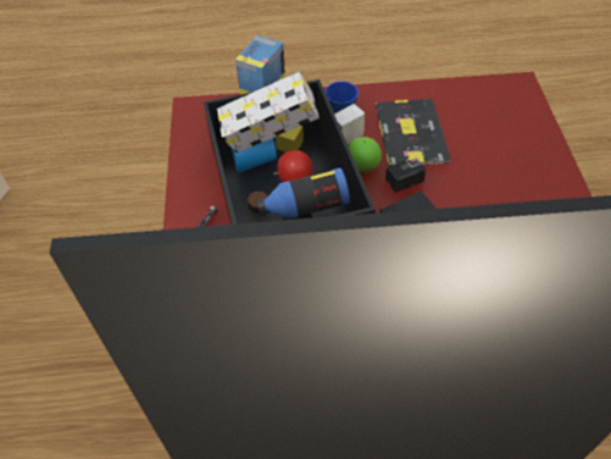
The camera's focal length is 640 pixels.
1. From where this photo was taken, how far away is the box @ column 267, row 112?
125 centimeters.
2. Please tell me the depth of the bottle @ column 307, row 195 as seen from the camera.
118 centimeters.
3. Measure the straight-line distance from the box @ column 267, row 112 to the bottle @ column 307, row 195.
20 centimeters.
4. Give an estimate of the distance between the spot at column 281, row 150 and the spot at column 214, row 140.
19 centimeters.
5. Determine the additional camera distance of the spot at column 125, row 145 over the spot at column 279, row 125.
143 centimeters.
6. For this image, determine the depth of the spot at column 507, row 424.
127 centimeters.
